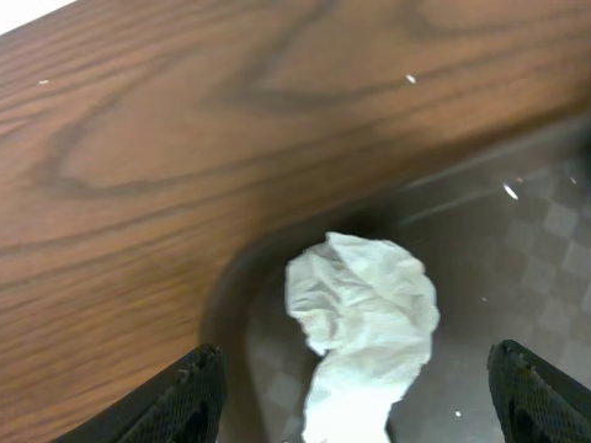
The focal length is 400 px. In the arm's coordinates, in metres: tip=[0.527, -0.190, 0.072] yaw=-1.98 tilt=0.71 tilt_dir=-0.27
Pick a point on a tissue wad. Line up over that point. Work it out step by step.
Tissue wad: pixel (360, 291)
Where the gripper would land: (365, 351)
Offset right in the image ≈ -0.003 m
Offset up in the image ≈ 0.022 m
Image right, in the arm's axes = (cos(yaw), sin(yaw)) = (cos(-1.98), sin(-1.98)) = (-0.398, -0.917)
Image up, in the arm's axes = (-sin(yaw), cos(yaw)) = (0.917, -0.398)
Move = offset right · image right + offset up · image up = -0.003 · (-0.398, -0.917) + 0.022 · (0.917, -0.398) = (0.021, -0.006) m
Target = tip + move = (0.527, -0.190) + (0.021, -0.006) = (0.548, -0.196) m
Distance to move = √(0.021² + (-0.006)²) = 0.022 m
Lined up to begin with (within 0.02 m)? 0.022 ≥ 0.02, so no
